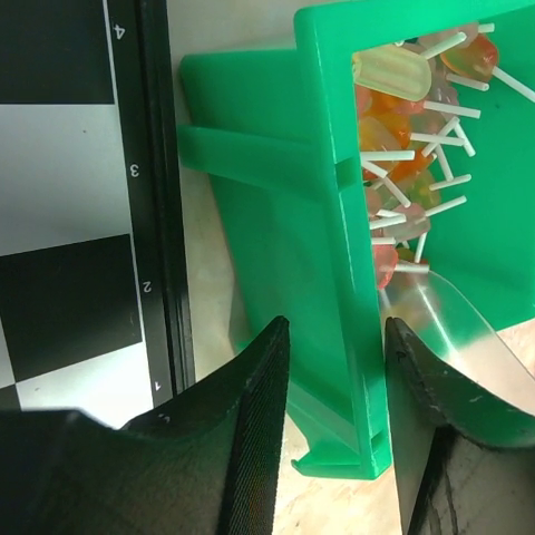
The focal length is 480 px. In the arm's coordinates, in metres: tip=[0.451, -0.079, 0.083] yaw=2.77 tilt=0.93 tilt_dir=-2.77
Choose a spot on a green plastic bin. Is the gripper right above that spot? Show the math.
Green plastic bin: at (269, 138)
Going straight down, the gripper lands at: (323, 323)
Error right in the picture ≈ -0.020 m
Error up in the picture ≈ 0.058 m
Picture right, in the arm's axes = (cos(yaw), sin(yaw)) = (cos(2.77), sin(2.77)) = (-0.932, 0.363)
Picture up, in the arm's axes = (-sin(yaw), cos(yaw)) = (-0.363, -0.932)
Move = error right × picture right + error up × picture up = -0.020 × (-0.932, 0.363) + 0.058 × (-0.363, -0.932) = (-0.002, -0.061) m
New position = tip + move = (0.451, -0.079) + (-0.002, -0.061) = (0.449, -0.140) m
Length of the move = √((-0.002)² + (-0.061)²) = 0.061 m
Lined up (within 0.02 m)? 0.061 ≥ 0.02, so no
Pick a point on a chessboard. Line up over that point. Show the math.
Chessboard: at (22, 305)
Going straight down, the gripper lands at: (323, 323)
Error right in the picture ≈ -0.073 m
Error up in the picture ≈ 0.017 m
Picture right, in the arm's axes = (cos(yaw), sin(yaw)) = (cos(2.77), sin(2.77)) = (-0.932, 0.363)
Picture up, in the arm's axes = (-sin(yaw), cos(yaw)) = (-0.363, -0.932)
Move = error right × picture right + error up × picture up = -0.073 × (-0.932, 0.363) + 0.017 × (-0.363, -0.932) = (0.062, -0.042) m
New position = tip + move = (0.451, -0.079) + (0.062, -0.042) = (0.513, -0.121) m
Length of the move = √(0.062² + (-0.042)²) = 0.075 m
Lined up before moving (within 0.02 m)? 0.075 ≥ 0.02, so no
